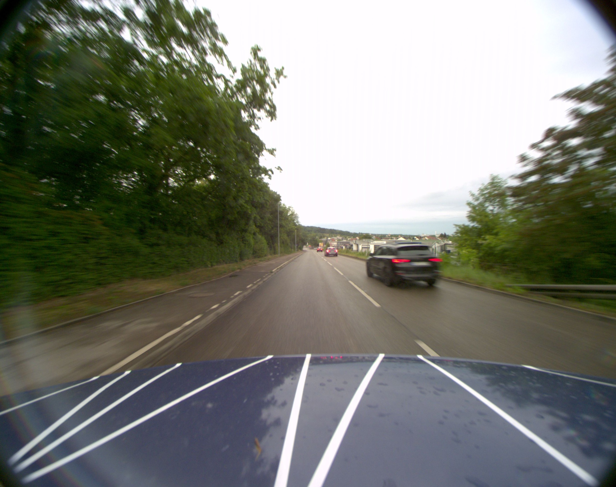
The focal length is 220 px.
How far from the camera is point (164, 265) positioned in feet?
31.2

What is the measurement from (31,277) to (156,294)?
2.58m

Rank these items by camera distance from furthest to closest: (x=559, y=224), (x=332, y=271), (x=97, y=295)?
(x=332, y=271)
(x=97, y=295)
(x=559, y=224)

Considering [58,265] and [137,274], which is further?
[137,274]

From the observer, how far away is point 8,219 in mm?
4408

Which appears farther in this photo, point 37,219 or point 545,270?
point 545,270

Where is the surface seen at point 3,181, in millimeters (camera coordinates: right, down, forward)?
(-6250, -1323, 4423)

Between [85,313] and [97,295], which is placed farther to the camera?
[97,295]

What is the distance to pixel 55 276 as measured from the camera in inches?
217

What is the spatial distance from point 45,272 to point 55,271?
164 mm

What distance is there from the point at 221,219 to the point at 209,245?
9.13 meters

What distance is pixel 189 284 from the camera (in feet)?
29.2

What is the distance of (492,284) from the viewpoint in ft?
24.6

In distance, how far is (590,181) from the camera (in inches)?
210

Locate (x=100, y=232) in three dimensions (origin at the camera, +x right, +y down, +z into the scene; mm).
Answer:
(-6323, -395, 6559)

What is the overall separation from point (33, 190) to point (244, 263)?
12.9 m

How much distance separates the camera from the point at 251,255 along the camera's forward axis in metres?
22.8

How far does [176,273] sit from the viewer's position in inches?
415

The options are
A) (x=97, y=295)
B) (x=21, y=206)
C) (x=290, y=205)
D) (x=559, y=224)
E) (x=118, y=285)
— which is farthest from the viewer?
(x=290, y=205)

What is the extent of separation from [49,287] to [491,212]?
20830mm

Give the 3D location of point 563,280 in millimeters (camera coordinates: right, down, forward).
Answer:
(9943, 1361, 8450)

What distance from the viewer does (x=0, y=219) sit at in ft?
14.3

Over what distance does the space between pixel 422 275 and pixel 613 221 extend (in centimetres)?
480
